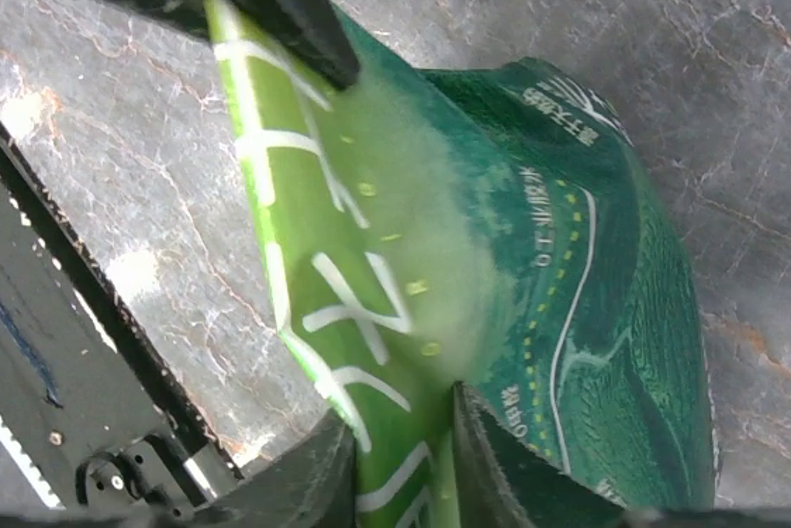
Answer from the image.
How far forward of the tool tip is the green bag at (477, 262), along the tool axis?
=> Something like 0.014 metres.
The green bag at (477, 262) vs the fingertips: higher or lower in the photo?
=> In the photo, the green bag at (477, 262) appears higher than the fingertips.
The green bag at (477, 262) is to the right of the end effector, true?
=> Yes
